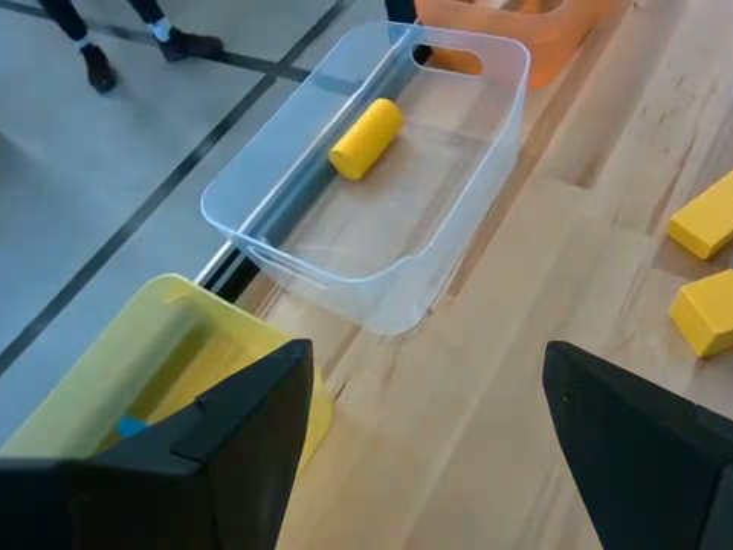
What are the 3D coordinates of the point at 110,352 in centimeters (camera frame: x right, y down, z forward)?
(-14.8, 4.5, 29.4)

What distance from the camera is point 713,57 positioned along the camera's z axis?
1.190ft

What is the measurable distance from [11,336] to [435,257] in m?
1.84

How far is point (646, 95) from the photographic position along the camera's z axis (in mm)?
360

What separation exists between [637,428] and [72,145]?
2.58 meters

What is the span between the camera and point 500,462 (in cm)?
25.3

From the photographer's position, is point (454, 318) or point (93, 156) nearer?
point (454, 318)

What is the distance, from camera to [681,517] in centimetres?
6.4

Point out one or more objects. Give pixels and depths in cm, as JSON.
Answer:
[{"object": "yellow bin", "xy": [191, 367], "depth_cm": 33.4}]

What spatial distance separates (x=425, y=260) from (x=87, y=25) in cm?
332.8

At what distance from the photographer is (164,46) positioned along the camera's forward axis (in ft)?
7.80

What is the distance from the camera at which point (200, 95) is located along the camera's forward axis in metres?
2.18

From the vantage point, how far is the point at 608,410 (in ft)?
0.26

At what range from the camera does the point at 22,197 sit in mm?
2092

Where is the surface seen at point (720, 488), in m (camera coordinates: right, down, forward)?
(0.043, 0.026, 0.058)

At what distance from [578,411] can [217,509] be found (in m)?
0.07

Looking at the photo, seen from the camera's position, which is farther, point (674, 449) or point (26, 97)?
point (26, 97)

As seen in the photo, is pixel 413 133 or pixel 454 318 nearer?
pixel 454 318
